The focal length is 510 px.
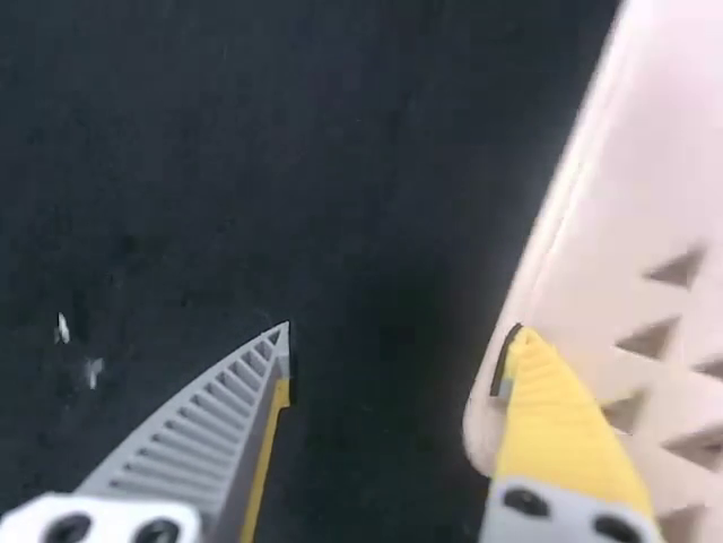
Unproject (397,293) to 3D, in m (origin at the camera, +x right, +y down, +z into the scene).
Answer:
(0.012, 0.007, 0.164)

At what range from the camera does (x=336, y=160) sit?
16.4 cm

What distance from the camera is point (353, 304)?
16.4cm

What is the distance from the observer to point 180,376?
162 mm

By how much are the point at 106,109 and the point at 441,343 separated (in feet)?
0.425

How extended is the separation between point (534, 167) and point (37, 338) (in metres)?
0.166

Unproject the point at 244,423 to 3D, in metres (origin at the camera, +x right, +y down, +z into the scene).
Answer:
(-0.022, 0.029, 0.098)

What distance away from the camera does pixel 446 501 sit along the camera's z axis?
16.4 cm

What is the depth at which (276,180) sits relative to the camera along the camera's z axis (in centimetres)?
16.3

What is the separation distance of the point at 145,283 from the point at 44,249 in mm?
33

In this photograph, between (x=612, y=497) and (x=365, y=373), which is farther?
(x=365, y=373)

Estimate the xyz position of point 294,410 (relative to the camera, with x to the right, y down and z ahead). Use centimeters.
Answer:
(-2.1, 4.4, 16.3)

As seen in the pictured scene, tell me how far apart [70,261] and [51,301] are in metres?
0.014

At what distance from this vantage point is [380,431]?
163 mm

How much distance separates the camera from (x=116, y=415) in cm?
16.1

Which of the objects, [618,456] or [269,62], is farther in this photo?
[269,62]

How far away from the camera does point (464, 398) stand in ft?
0.539

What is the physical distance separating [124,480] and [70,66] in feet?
0.453

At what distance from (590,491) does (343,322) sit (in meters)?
0.094

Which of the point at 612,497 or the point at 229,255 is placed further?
the point at 229,255

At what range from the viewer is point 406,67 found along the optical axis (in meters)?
0.165
